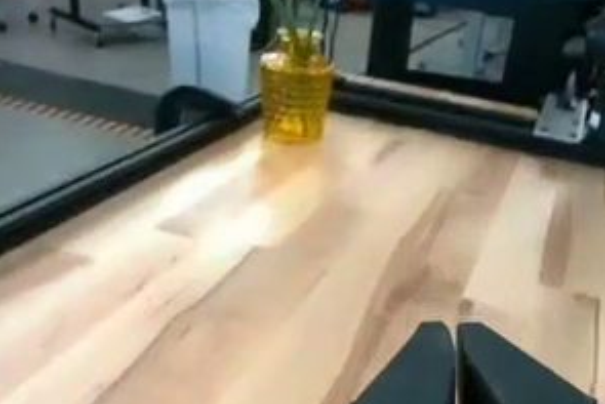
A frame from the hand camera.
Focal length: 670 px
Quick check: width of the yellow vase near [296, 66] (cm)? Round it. 7 cm.
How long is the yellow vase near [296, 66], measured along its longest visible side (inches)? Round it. 4 in.
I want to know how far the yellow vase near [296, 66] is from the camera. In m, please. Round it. 0.63 m.
